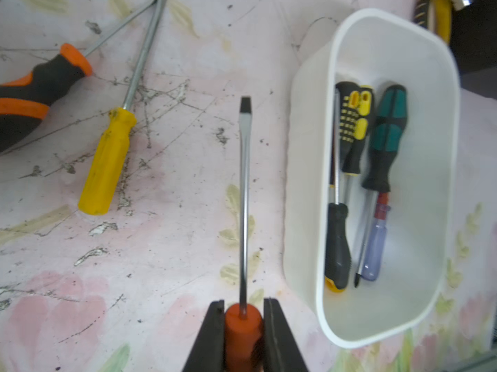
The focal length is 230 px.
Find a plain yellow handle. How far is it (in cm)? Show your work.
Location: (113, 143)
Edges: (90, 214), (126, 110)
Size in the image = √((126 - 90)² + (214 - 110)²) = 110 px
Actual size ≈ 6.7 cm
Distance = focal length × actual size / size in the image = 230 × 6.7 / 110 = 14.0 cm
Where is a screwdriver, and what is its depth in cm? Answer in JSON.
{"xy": [7, 112], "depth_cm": 12.4}
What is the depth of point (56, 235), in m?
0.16
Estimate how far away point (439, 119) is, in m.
0.23
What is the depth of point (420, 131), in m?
0.25
